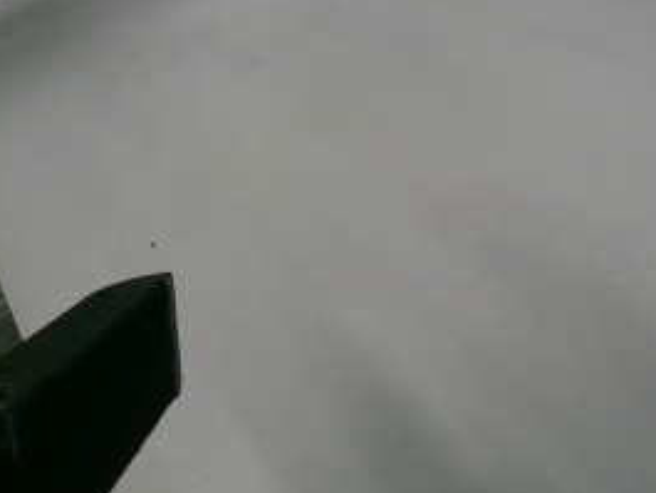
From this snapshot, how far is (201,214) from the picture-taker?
238 millimetres

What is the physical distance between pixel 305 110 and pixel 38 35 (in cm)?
26.6

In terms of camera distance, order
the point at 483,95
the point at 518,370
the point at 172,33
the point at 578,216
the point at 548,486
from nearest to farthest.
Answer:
the point at 548,486 < the point at 518,370 < the point at 578,216 < the point at 483,95 < the point at 172,33

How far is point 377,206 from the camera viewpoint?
0.209 metres

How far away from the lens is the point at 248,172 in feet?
0.808

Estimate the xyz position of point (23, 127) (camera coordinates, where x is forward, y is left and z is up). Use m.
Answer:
(0.333, 0.178, 0.070)

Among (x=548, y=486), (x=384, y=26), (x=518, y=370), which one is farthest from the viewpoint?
(x=384, y=26)

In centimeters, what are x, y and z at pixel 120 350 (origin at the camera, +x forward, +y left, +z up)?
(8.0, 2.9, -1.5)

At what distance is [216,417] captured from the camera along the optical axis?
0.176 m

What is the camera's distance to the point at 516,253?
177 millimetres

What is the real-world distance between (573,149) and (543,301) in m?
0.068

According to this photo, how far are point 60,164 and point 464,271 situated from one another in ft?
0.740

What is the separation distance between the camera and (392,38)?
0.278m

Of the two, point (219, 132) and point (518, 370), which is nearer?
point (518, 370)

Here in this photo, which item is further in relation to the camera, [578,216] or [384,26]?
[384,26]

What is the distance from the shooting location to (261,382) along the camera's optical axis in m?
0.178

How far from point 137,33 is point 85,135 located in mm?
100

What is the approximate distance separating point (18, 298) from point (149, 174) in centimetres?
7.8

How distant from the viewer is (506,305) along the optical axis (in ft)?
0.547

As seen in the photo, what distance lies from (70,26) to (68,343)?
404 mm

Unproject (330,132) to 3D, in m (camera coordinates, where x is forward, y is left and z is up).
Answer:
(0.246, -0.002, 0.052)

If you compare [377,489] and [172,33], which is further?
[172,33]

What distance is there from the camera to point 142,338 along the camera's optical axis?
86mm
